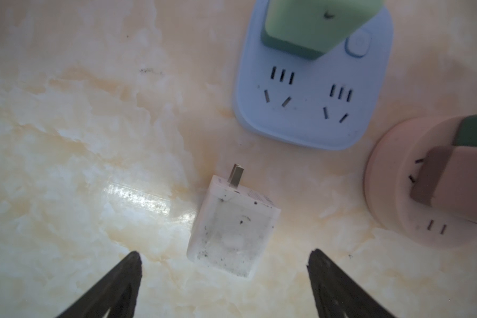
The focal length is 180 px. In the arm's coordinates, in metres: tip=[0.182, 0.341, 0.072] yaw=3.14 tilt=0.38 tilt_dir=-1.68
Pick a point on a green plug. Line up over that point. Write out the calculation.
Green plug: at (306, 27)
Spot straight below the gripper: (220, 232)
Gap right in the image ≈ 0.042 m
Gap up in the image ≈ 0.111 m
Image right, in the arm's axes = (cos(yaw), sin(yaw)) = (cos(3.14), sin(3.14)) = (-1.000, 0.002)
Image up, in the arm's axes = (-sin(yaw), cos(yaw)) = (-0.002, -1.000)
Move = gap right × image right + gap up × image up = 0.042 × (-1.000, 0.002) + 0.111 × (-0.002, -1.000) = (-0.042, -0.111) m
Goal = tip + move = (0.182, 0.341) + (-0.042, -0.111) = (0.140, 0.230) m
Length of the move = √((-0.042)² + (-0.111)²) = 0.119 m
Lined up to begin with (within 0.02 m)? 0.119 ≥ 0.02, so no
